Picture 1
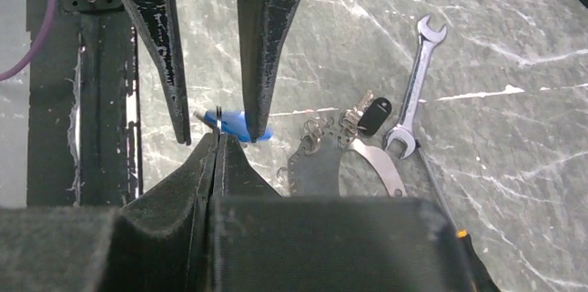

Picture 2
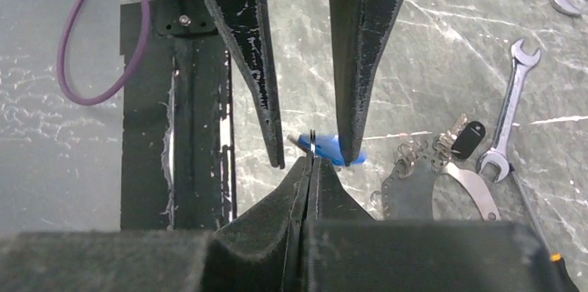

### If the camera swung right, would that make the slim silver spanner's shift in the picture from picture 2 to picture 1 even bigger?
yes

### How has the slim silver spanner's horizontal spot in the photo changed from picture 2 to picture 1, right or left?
left

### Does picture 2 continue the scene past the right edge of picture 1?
no

